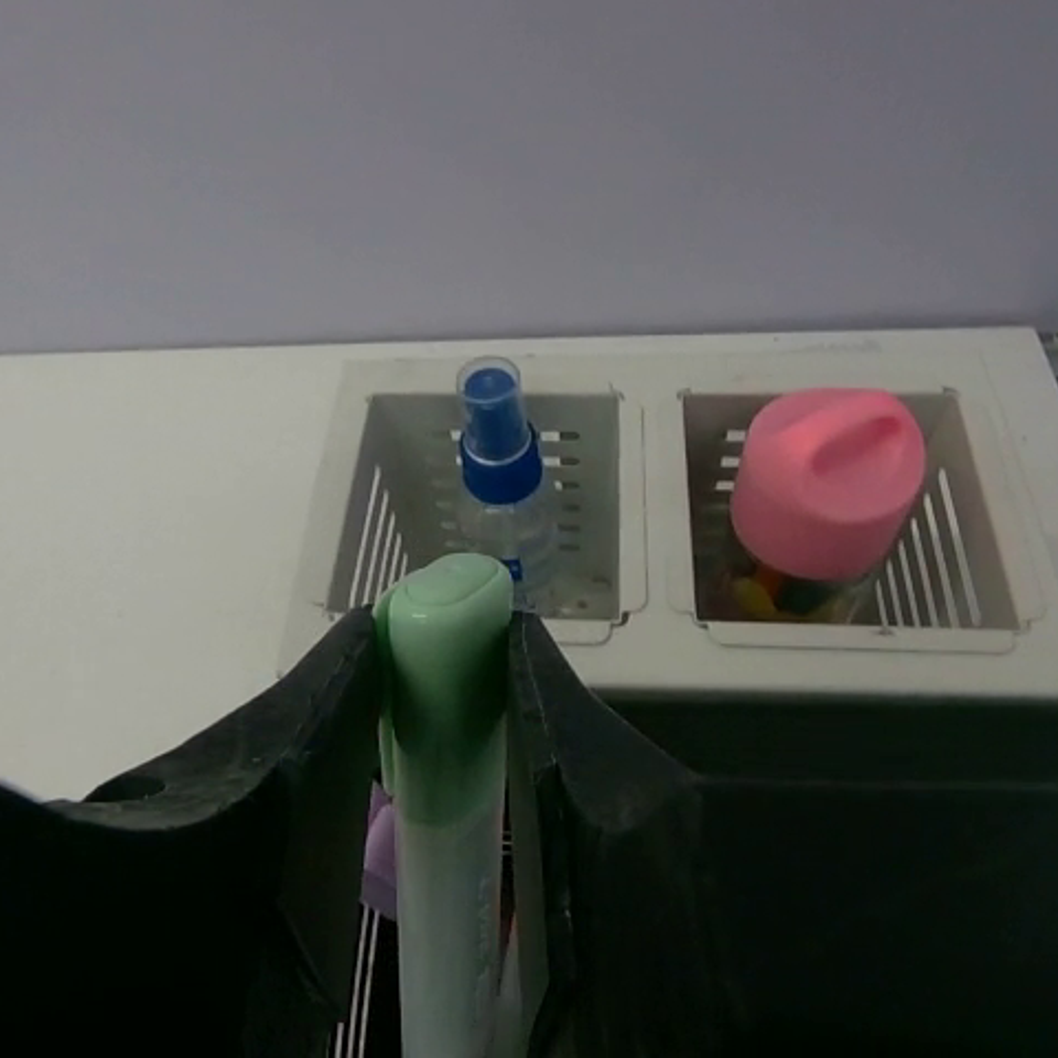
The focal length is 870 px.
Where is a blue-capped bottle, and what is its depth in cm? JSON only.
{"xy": [508, 523], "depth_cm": 25.4}
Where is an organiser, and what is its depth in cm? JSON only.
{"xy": [964, 618], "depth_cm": 20.9}
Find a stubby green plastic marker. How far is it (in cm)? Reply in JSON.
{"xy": [444, 618], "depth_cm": 13.8}
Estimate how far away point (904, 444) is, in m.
0.202
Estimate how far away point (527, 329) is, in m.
0.447
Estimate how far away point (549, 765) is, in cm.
8.3
